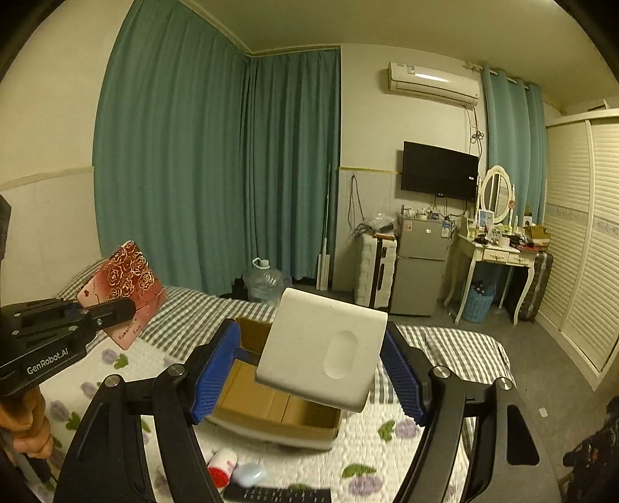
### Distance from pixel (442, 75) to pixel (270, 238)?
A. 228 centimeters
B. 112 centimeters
A. 228 centimeters

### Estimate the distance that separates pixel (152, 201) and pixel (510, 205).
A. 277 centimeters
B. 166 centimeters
A. 277 centimeters

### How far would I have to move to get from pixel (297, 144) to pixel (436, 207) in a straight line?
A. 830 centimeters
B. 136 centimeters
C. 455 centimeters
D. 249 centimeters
B. 136 centimeters

